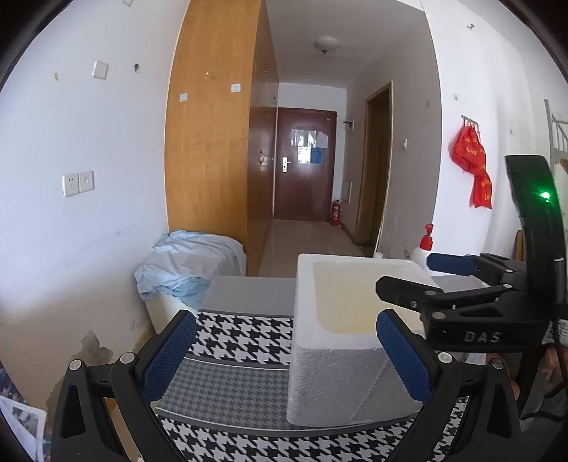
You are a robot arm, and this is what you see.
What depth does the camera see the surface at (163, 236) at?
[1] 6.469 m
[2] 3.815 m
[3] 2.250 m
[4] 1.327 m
4
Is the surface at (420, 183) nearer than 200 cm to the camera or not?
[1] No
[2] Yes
2
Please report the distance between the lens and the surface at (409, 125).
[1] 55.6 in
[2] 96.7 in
1
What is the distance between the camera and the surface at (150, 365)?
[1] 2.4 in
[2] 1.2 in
1
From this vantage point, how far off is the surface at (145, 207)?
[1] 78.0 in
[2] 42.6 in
2
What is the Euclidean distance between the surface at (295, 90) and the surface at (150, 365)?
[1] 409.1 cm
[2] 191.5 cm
1
